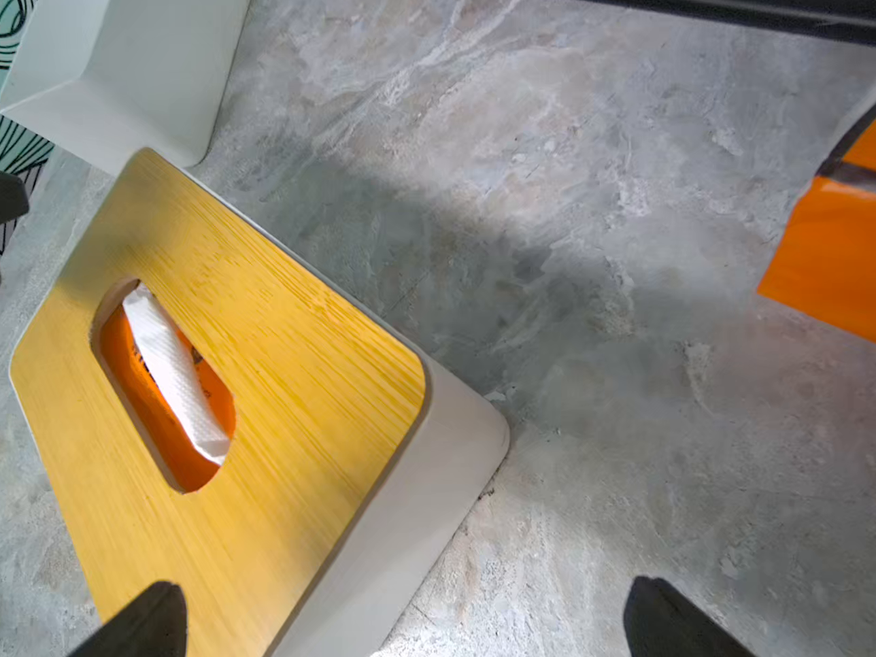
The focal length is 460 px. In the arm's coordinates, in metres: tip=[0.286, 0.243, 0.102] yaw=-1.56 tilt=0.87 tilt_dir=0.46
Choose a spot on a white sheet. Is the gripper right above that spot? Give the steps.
White sheet: at (175, 368)
Going straight down, the gripper lands at: (518, 551)
Offset right in the picture ≈ -0.100 m
Offset up in the picture ≈ 0.061 m
Picture right, in the arm's axes = (cos(yaw), sin(yaw)) = (cos(-1.56), sin(-1.56)) = (0.011, -1.000)
Picture up, in the arm's axes = (-sin(yaw), cos(yaw)) = (1.000, 0.011)
Move = offset right · picture right + offset up · picture up = -0.100 · (0.011, -1.000) + 0.061 · (1.000, 0.011) = (0.060, 0.101) m
New position = tip + move = (0.286, 0.243) + (0.060, 0.101) = (0.346, 0.344) m
Distance to move = √(0.060² + 0.101²) = 0.117 m
Lined up (within 0.02 m)? 0.117 ≥ 0.02, so no
